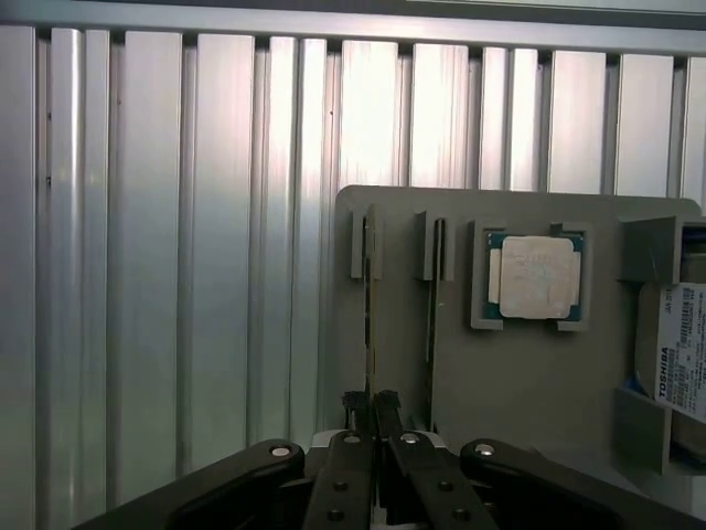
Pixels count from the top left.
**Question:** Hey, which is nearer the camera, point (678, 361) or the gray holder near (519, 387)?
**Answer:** Point (678, 361) is nearer the lens.

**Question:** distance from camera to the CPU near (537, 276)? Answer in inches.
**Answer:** Roughly 8.9 inches from the viewpoint.

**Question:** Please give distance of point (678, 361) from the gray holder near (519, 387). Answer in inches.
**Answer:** Around 3.0 inches.

